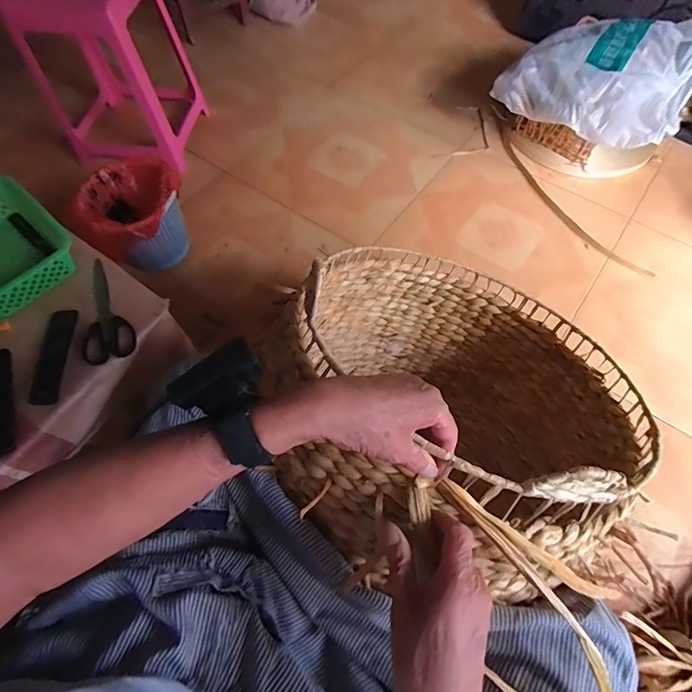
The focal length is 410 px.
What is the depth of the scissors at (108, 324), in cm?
63.9
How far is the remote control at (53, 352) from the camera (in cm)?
59.3
